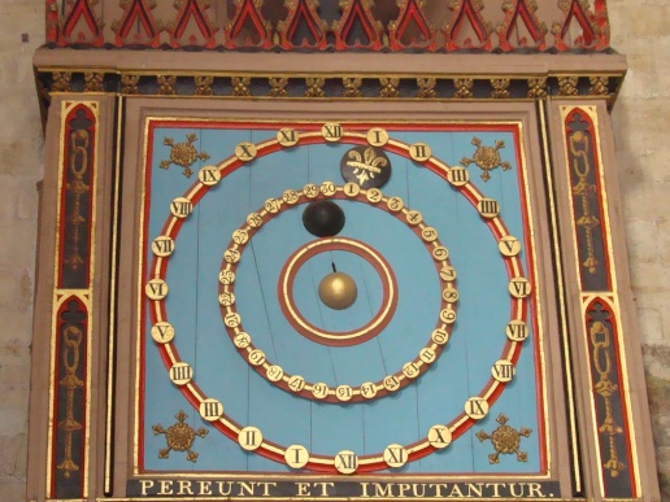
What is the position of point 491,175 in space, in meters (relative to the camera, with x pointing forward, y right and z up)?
(7.16, 0.65, 0.31)

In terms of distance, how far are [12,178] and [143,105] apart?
0.87 metres

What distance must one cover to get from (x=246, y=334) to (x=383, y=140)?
1.06 metres

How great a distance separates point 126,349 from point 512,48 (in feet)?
6.92

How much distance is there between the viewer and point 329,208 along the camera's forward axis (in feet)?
22.7

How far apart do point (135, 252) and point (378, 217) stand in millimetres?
1002

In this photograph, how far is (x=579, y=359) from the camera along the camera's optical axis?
6.74 meters

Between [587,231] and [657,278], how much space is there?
80 centimetres

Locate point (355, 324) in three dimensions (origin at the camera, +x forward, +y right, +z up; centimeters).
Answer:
(677, 8, -29)

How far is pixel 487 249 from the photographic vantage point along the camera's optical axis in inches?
276

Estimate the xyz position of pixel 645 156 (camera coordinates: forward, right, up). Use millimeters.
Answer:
(7965, 1441, 440)

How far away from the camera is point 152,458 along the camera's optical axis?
6.45 metres

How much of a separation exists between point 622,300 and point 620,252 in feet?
0.74

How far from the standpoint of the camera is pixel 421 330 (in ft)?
22.3

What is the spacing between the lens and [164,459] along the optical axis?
6450 millimetres

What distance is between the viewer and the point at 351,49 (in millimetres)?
7250

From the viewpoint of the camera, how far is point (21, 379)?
284 inches

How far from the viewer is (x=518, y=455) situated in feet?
21.6

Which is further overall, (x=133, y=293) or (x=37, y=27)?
(x=37, y=27)
